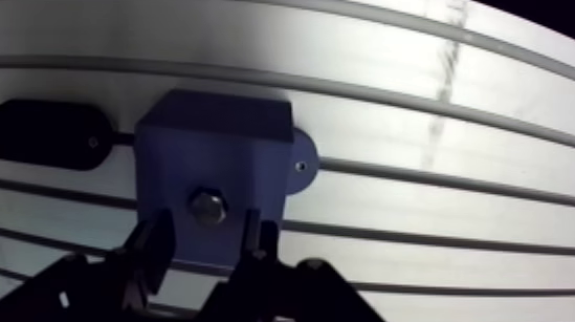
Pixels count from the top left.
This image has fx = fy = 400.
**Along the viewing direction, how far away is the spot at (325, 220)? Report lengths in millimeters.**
approximately 277mm

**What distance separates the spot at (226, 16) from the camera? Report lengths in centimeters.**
approximately 22.3cm

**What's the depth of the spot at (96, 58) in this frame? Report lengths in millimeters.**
approximately 235mm

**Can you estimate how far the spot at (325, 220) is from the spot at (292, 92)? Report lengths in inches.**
approximately 3.7in

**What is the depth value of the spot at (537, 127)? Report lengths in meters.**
approximately 0.254m

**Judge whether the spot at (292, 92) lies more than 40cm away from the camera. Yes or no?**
no

